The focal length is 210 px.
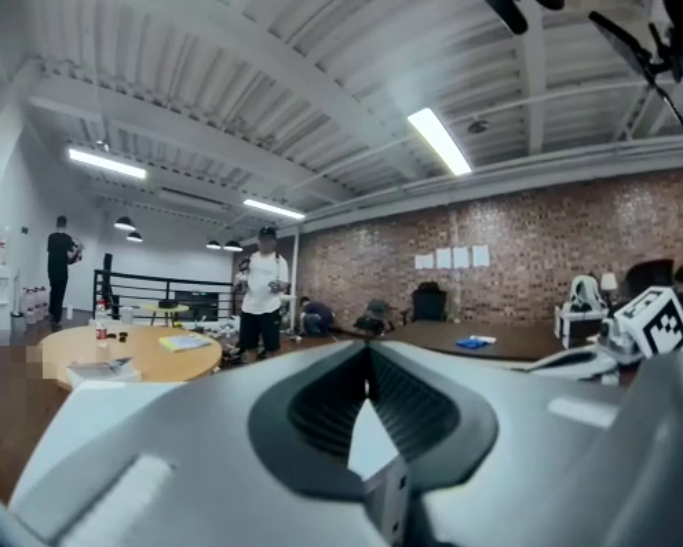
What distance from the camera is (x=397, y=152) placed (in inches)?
90.16

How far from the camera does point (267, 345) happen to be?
2.120 meters

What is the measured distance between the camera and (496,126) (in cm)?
166.9

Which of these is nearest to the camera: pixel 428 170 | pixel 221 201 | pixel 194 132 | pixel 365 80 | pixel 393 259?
pixel 365 80

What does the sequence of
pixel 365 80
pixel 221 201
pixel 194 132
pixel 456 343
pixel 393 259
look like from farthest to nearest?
pixel 221 201 > pixel 393 259 > pixel 194 132 > pixel 365 80 > pixel 456 343

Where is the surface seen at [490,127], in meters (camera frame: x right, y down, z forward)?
(1.759, -1.688, 1.709)

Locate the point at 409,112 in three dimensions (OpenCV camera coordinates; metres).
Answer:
(0.715, -1.729, 1.755)

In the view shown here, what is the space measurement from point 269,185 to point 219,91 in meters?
2.327

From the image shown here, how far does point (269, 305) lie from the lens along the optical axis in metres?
2.107

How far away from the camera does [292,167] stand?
295.0cm

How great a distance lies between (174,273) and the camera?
4.286 meters

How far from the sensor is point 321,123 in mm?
2052

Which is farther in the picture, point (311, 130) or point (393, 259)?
point (393, 259)

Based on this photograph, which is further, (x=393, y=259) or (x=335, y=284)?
(x=335, y=284)

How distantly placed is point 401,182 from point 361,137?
1.804 meters

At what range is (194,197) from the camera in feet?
12.207

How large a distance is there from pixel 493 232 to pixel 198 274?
614.5 centimetres

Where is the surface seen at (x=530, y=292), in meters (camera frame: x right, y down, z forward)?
(2.439, 0.343, 2.107)

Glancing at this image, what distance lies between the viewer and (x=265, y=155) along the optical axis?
2.599 meters

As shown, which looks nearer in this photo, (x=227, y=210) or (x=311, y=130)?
(x=311, y=130)

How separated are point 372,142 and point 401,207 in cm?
165.9

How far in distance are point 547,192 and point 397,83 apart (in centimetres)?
245.2

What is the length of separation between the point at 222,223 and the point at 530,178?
6.360 meters
